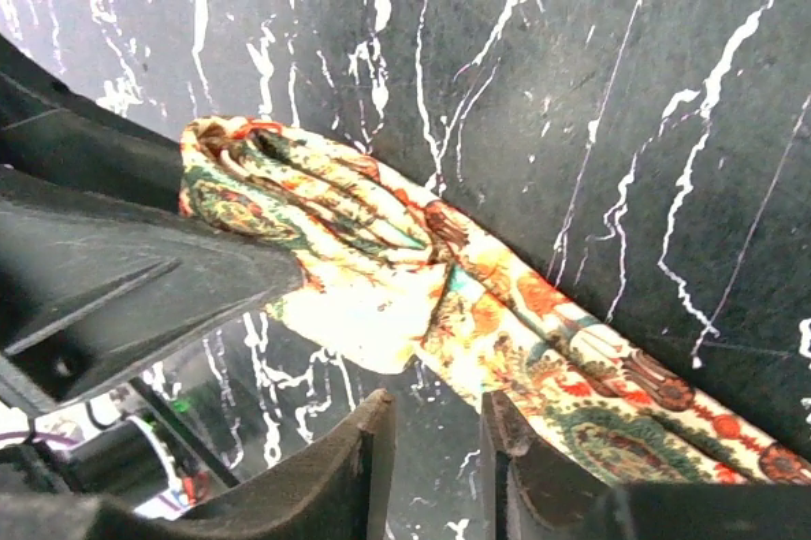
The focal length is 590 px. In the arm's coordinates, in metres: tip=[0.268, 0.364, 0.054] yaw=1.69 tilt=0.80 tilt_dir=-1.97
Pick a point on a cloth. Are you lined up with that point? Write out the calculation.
Cloth: pixel (421, 290)
Going straight down, the gripper lands at: (499, 361)
Offset right in the picture ≈ -0.022 m
Offset up in the picture ≈ 0.018 m
Picture right, in the arm's axes = (cos(yaw), sin(yaw)) = (cos(1.69), sin(1.69)) = (-0.119, 0.993)
Picture up, in the arm's axes = (-sin(yaw), cos(yaw)) = (-0.993, -0.119)
Move = offset right * picture right + offset up * picture up = -0.022 * (-0.119, 0.993) + 0.018 * (-0.993, -0.119) = (-0.015, -0.024) m
Goal = tip + move = (0.268, 0.364) + (-0.015, -0.024) = (0.253, 0.340) m
Length of the move = sqrt((-0.015)^2 + (-0.024)^2) = 0.028 m
Lined up (within 0.02 m)? 0.028 >= 0.02, so no
